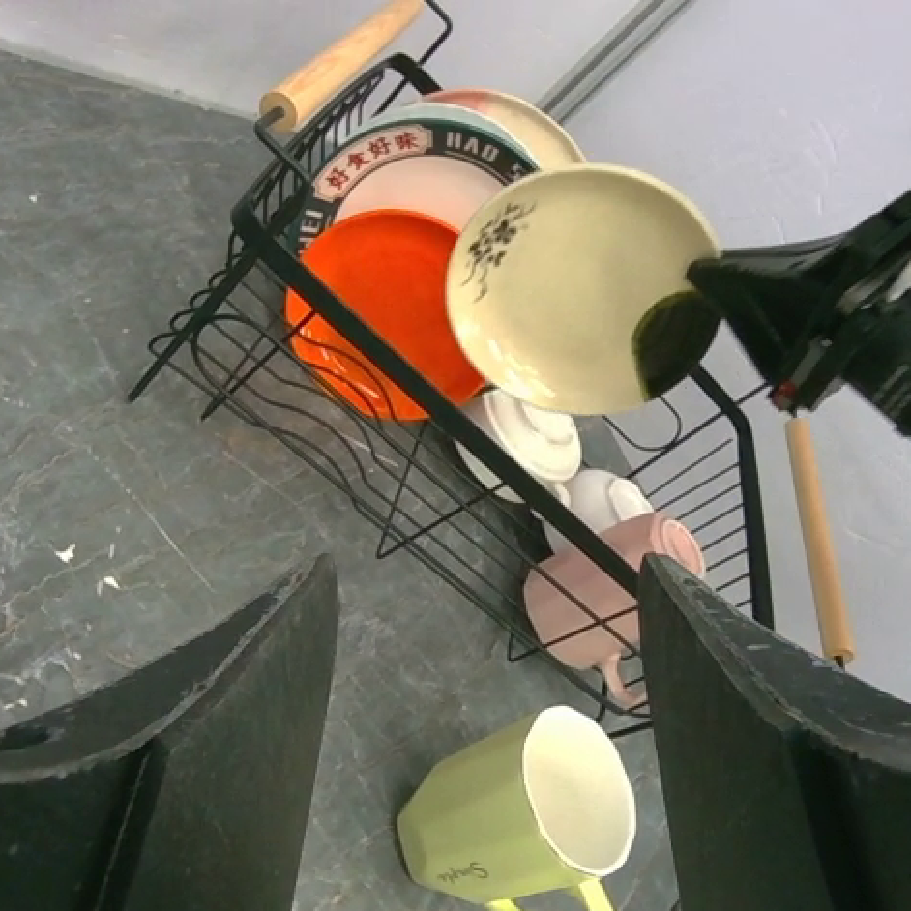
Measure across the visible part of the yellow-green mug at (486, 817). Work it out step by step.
True size ≈ 12.7 cm
Edges: (397, 817), (635, 817)
Size in the image = 635 - 397 = 238 px
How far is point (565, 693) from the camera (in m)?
0.625
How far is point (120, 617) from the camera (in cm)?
40.9
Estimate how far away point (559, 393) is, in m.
0.497
